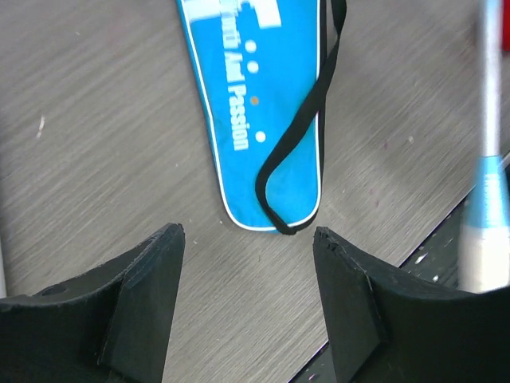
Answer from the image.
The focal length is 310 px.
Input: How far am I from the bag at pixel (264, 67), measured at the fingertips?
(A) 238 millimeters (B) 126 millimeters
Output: A
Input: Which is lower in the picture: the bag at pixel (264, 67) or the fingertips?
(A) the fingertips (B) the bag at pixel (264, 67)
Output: A
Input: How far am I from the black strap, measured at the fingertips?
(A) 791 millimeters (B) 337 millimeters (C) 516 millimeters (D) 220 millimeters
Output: D
